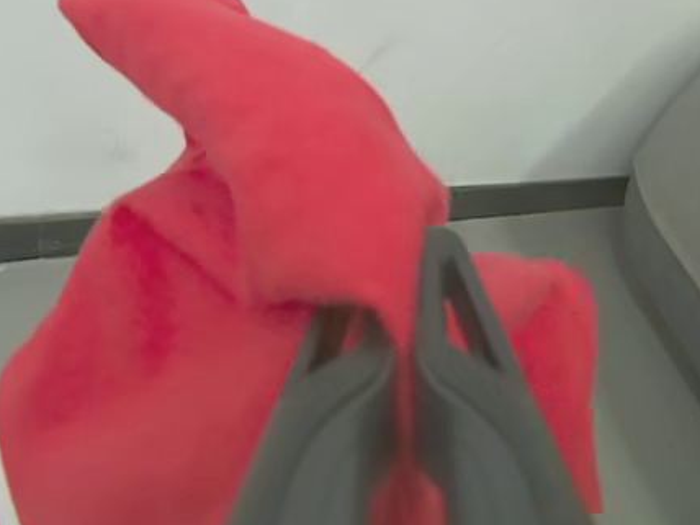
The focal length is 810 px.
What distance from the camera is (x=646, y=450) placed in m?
0.64

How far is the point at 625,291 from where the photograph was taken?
726mm

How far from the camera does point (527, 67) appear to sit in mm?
569

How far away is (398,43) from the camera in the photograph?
19.81 inches

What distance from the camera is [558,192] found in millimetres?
740

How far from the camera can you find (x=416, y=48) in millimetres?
511

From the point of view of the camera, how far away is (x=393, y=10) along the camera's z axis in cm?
47.5

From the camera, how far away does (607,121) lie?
66.4 cm
